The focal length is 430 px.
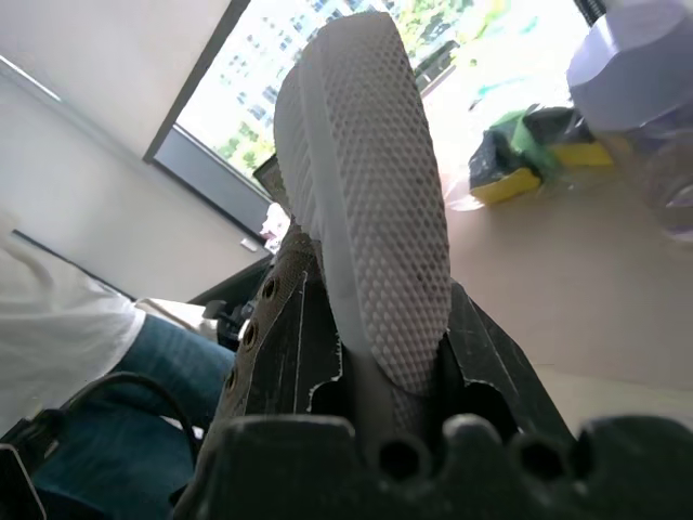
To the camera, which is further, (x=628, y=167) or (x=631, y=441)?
(x=628, y=167)

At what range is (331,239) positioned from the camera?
6.3cm

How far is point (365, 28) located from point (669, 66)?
0.214 meters

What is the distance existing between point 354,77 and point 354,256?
28 millimetres

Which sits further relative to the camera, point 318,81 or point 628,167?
point 628,167

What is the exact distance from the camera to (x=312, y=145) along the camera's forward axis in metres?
0.067

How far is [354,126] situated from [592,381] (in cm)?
28.4

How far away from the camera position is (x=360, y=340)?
0.061 m

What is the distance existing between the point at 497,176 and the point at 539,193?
0.143 feet

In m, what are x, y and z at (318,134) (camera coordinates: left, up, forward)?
(0.004, 0.019, 0.066)

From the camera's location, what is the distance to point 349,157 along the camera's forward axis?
0.209 feet

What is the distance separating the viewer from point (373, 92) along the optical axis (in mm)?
66

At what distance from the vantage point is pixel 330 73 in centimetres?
6.7

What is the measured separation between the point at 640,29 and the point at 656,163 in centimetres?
6.8

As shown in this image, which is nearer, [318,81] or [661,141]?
[318,81]

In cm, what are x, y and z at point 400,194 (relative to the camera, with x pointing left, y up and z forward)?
(-0.8, 0.9, 6.2)

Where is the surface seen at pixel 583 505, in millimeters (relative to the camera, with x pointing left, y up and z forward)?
(-27, -28, 49)

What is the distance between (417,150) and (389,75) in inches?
0.53

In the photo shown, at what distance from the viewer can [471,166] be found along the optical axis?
466 millimetres

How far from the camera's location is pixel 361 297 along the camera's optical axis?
0.199 feet

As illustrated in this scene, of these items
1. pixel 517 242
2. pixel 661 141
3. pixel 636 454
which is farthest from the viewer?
pixel 517 242

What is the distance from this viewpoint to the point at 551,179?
41.3 cm

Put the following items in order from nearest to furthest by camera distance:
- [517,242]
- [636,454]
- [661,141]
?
[636,454] → [661,141] → [517,242]
